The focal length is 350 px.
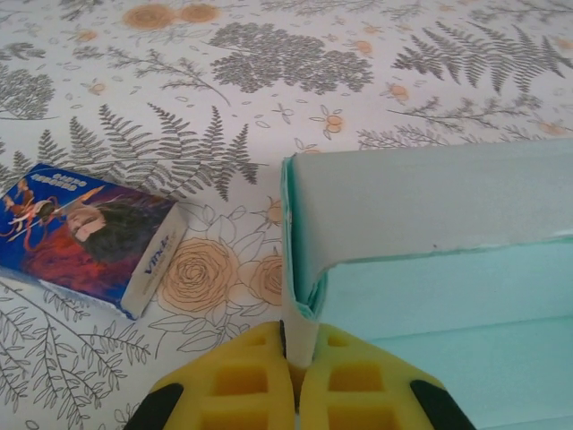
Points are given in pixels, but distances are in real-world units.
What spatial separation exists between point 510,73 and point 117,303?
0.320 m

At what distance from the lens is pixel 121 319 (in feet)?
0.516

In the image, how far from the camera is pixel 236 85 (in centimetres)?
24.8

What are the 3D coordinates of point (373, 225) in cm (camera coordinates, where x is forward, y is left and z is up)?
(6.3, -1.5, -0.2)

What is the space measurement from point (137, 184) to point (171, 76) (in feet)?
0.318

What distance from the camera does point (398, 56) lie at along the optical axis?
0.280 meters

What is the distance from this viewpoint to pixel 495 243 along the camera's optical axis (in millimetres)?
58

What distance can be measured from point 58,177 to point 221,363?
0.140m

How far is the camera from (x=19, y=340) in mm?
150

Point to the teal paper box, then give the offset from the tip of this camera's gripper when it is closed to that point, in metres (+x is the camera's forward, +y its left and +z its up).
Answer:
(430, 207), offset (-0.029, -0.024, 0.036)

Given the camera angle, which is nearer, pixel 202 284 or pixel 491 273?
pixel 491 273

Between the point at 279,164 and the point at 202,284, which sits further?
the point at 279,164

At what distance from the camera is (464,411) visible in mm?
137

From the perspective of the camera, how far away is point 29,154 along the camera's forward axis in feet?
0.671

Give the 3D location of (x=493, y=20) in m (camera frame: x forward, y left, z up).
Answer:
(0.320, -0.190, 0.181)

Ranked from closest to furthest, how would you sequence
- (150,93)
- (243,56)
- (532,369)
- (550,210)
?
(550,210) < (532,369) < (150,93) < (243,56)

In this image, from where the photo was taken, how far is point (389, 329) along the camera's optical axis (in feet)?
0.467

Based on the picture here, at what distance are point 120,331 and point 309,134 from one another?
0.507 feet
